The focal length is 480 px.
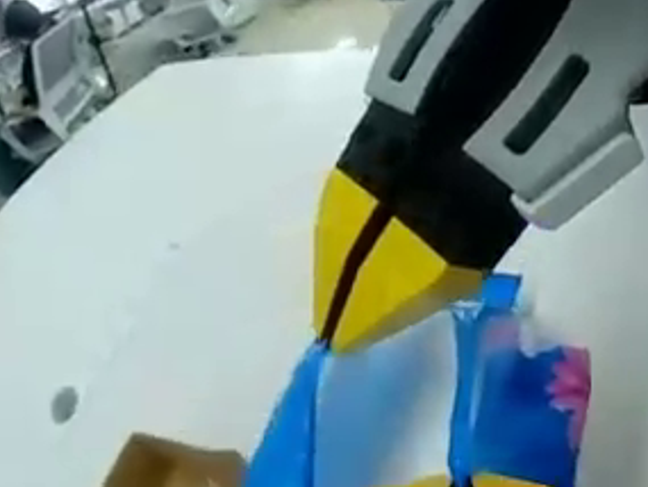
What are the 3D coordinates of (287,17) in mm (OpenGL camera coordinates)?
(-410, 1902, -3797)

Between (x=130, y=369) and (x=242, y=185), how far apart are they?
257 mm

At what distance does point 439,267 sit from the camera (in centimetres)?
10.8

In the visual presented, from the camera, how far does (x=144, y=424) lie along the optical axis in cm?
37.4

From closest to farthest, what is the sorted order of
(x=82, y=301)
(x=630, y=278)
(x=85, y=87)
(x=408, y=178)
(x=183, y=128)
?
1. (x=408, y=178)
2. (x=630, y=278)
3. (x=82, y=301)
4. (x=183, y=128)
5. (x=85, y=87)

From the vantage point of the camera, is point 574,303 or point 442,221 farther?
point 574,303

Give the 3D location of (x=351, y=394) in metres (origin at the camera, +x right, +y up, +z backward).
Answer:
(0.007, -0.046, -0.142)

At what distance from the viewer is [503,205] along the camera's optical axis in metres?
0.103

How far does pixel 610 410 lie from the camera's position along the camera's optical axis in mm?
265

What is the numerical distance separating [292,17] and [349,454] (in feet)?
13.613

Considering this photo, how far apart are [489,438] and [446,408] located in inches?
0.61

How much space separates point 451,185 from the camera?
0.110m

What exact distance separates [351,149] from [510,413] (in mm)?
89

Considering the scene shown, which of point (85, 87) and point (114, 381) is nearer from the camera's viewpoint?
point (114, 381)

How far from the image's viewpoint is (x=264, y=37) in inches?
140.01

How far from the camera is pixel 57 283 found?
56.1cm

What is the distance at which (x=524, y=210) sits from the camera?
99mm

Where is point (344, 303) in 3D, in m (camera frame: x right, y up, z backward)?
(0.006, -0.017, -0.136)

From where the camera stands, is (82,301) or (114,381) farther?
(82,301)

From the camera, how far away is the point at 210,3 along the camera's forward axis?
2473 millimetres

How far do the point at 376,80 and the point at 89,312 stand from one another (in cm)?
48.1

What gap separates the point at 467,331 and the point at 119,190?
65.7cm

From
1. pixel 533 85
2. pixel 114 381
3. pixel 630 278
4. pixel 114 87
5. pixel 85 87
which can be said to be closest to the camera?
pixel 533 85
